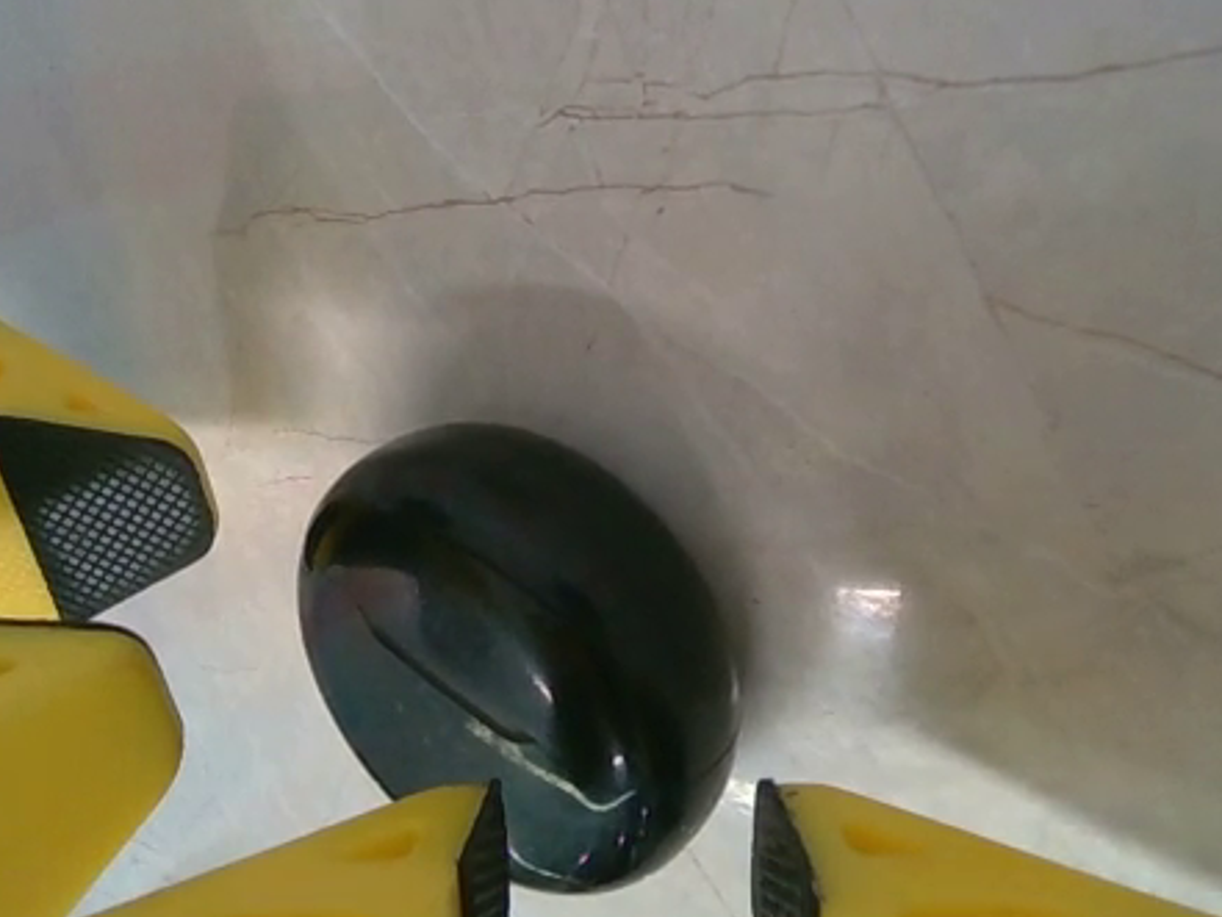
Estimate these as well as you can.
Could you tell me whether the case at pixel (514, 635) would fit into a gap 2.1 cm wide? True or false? False
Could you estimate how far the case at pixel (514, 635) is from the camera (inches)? Along the camera's viewing axis, the case at pixel (514, 635) is 3.7 in out.
